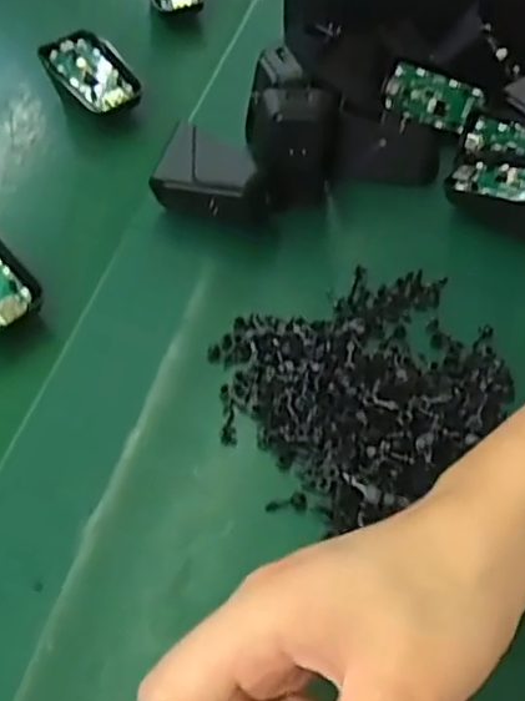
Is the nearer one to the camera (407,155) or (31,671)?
(31,671)

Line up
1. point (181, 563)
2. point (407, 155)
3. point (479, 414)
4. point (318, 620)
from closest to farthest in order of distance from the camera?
point (318, 620) → point (181, 563) → point (479, 414) → point (407, 155)

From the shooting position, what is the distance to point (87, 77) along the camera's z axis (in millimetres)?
484

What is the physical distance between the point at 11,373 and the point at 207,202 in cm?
13.7

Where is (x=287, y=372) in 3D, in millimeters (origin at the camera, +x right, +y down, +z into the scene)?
(12, 10, 357)

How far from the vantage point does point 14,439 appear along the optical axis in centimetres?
35.7

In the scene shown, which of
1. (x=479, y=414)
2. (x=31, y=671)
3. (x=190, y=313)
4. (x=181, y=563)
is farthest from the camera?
(x=190, y=313)

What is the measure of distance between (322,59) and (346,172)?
0.261 feet

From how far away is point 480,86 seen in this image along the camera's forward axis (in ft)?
1.482

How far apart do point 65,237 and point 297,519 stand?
0.235 metres

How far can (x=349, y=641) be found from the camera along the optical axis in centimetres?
19.6

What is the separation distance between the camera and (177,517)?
31.6 centimetres

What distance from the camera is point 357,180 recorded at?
0.446 m

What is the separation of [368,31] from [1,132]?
10.06 inches

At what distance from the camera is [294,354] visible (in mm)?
360

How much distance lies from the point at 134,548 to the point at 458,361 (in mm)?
174

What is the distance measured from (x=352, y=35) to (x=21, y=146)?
0.763 ft

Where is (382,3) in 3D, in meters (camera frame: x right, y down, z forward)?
(0.081, -0.235, 0.487)

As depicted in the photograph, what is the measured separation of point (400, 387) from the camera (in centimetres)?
34.8

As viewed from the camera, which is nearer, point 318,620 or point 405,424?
point 318,620

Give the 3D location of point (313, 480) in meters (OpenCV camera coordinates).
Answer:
(0.023, 0.057, 0.324)

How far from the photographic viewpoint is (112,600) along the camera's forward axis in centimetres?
29.4
